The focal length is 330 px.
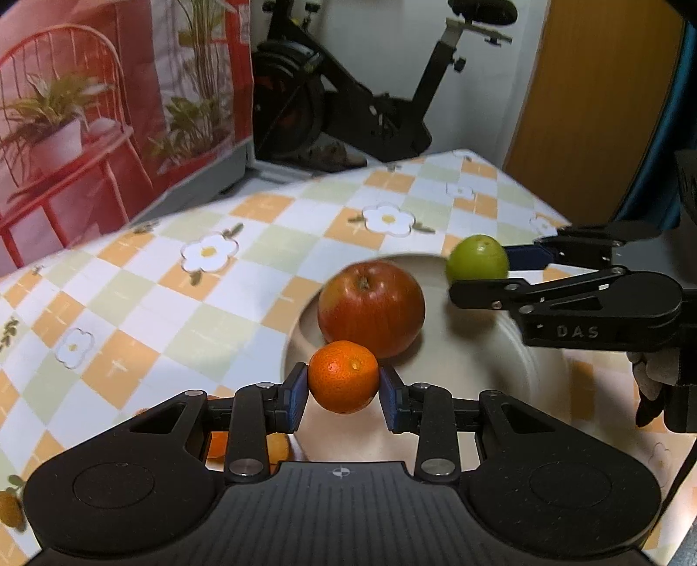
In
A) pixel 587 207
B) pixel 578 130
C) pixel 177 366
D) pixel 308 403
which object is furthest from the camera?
pixel 587 207

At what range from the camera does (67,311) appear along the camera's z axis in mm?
226

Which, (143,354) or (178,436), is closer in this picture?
(178,436)

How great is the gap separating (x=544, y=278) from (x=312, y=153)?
1.247m

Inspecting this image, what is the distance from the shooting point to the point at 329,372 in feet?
0.462

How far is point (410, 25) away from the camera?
0.896 meters

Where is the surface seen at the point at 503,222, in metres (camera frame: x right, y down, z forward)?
(0.187, -0.084, 0.338)

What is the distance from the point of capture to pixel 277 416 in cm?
10.0

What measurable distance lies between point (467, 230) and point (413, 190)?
0.287ft

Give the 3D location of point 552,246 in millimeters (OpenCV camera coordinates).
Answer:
(145, -34, 190)

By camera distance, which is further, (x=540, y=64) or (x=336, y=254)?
(x=540, y=64)

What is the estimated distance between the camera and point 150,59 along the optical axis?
21.87 inches

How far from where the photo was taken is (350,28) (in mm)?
989

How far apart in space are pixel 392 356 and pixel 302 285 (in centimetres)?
9.4

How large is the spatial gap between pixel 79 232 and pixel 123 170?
0.197m

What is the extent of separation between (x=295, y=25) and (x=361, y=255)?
1.050m

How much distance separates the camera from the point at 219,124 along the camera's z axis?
3.009 feet

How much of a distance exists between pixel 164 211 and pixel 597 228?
1.019 m

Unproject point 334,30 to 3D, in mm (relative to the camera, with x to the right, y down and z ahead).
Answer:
(-32, -1095, 1018)

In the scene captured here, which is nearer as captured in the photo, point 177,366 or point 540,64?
point 177,366

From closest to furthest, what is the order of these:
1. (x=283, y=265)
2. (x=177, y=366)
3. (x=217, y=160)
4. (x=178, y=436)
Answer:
(x=178, y=436), (x=177, y=366), (x=283, y=265), (x=217, y=160)

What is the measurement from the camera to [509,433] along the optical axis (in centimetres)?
6.7

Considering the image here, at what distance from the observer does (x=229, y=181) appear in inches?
44.15
